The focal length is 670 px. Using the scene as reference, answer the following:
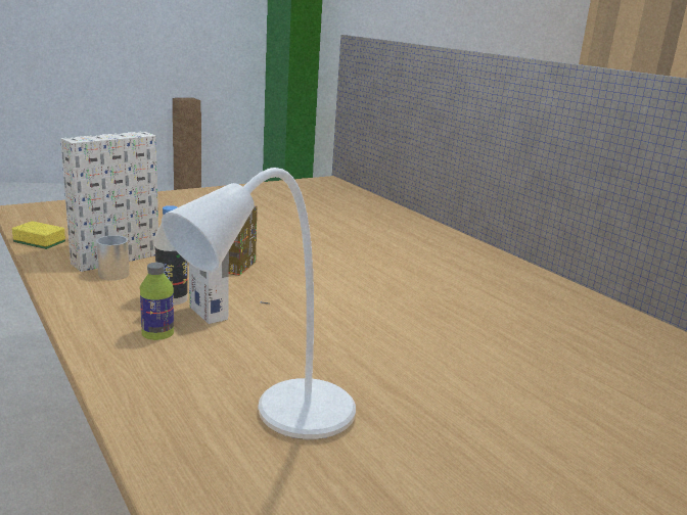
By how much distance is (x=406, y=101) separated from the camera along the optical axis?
2.10 m

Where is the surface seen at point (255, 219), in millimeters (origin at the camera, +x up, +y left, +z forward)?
(91, 211, 1583)

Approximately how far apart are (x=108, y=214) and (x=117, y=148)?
15.0 centimetres

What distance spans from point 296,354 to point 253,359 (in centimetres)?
8.2

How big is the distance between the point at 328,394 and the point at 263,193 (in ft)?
4.10

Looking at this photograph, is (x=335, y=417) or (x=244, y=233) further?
(x=244, y=233)

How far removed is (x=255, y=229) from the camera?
159.3cm

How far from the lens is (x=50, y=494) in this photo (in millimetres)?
1728

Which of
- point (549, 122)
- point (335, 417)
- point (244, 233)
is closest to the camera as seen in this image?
point (335, 417)

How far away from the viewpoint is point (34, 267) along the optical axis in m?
1.51

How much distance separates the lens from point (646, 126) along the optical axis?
1444mm

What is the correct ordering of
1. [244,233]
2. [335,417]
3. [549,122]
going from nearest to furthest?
[335,417] < [244,233] < [549,122]

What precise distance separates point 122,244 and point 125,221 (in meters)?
0.10

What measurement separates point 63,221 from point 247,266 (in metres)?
0.60

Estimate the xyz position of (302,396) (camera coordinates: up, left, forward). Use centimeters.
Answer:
(-22.1, 6.6, 105.7)

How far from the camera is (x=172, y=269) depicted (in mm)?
1346

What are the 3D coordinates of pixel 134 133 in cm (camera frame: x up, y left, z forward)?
(28.7, 48.4, 153.5)

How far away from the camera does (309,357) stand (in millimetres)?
1008

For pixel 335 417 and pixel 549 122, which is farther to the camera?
pixel 549 122

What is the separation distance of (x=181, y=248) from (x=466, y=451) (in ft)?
1.70

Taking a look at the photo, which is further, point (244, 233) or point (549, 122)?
point (549, 122)

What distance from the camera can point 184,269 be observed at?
1.37m

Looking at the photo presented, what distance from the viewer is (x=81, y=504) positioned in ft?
5.58
